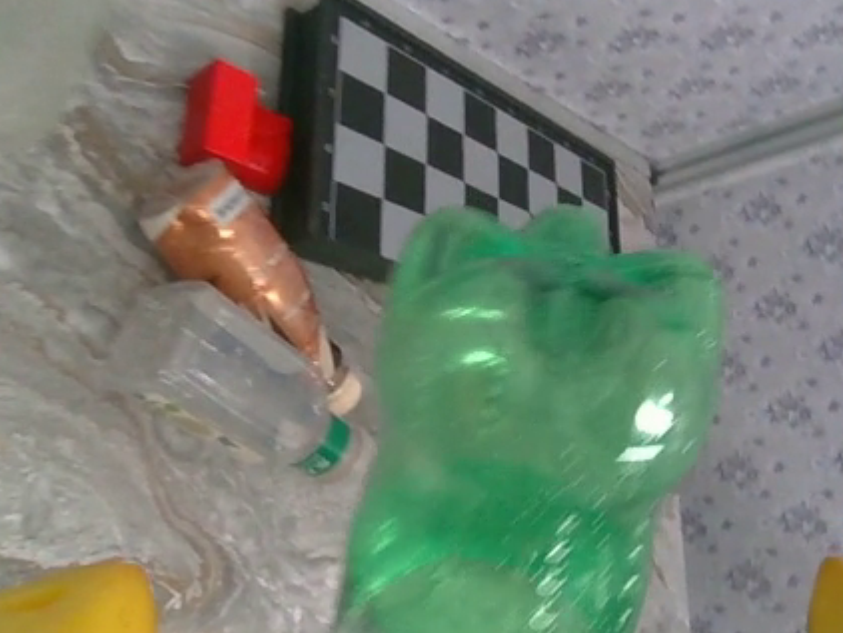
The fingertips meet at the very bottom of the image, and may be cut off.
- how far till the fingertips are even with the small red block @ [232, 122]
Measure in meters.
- It's 0.39 meters.
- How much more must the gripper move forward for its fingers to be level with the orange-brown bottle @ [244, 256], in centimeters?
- 31 centimeters forward.
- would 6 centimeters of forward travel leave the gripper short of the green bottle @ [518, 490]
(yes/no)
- no
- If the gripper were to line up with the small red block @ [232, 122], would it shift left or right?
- The small red block @ [232, 122]? left.
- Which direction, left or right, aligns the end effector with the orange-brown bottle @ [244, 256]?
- For the orange-brown bottle @ [244, 256], it's left.
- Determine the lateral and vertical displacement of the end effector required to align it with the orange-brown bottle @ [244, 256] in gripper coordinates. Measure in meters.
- It's 0.12 meters left and 0.08 meters down.
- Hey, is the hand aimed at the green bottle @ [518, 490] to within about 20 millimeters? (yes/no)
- yes
